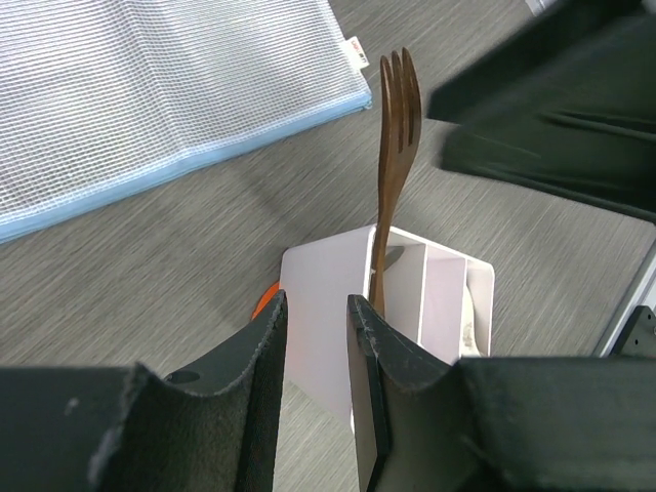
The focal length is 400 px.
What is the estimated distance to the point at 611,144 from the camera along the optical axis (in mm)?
123

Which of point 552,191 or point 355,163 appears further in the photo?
point 355,163

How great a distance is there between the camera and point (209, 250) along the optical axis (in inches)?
11.16

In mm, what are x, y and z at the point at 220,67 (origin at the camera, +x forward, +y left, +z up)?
(293, 79, 133)

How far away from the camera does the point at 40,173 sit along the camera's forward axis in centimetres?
24.1

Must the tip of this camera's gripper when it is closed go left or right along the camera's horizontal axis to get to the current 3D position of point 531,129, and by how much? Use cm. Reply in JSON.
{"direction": "right", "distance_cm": 6.7}

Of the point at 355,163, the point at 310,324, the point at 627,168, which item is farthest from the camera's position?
the point at 355,163

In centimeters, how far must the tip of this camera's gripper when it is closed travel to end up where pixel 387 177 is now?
5.5

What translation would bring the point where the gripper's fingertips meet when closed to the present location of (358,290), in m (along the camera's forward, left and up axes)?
(0.033, -0.017, -0.001)

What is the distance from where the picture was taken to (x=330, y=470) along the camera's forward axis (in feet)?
1.015

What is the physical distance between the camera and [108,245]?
0.257 m

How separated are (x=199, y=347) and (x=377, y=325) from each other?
204 millimetres

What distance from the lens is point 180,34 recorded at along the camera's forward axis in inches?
11.16

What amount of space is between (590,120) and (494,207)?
0.289 meters

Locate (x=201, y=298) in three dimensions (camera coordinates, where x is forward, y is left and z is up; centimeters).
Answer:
(27.9, 8.9, -3.5)

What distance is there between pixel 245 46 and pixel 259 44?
1.2 centimetres

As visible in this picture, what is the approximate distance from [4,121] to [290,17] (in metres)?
0.211

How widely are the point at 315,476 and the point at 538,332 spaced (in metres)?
0.265

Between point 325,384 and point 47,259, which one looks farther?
point 47,259

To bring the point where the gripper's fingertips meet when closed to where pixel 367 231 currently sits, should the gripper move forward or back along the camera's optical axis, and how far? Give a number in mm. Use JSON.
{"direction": "forward", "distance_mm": 34}

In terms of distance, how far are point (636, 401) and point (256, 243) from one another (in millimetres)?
277

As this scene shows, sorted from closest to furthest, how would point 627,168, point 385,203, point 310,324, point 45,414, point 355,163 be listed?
point 45,414 → point 627,168 → point 385,203 → point 310,324 → point 355,163

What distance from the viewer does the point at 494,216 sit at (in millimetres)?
397

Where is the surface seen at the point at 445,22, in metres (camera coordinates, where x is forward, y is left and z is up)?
(0.387, -0.113, 0.220)

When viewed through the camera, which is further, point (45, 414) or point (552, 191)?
point (552, 191)

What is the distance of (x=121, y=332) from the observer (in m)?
0.257

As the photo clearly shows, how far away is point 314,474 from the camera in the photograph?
11.95 inches
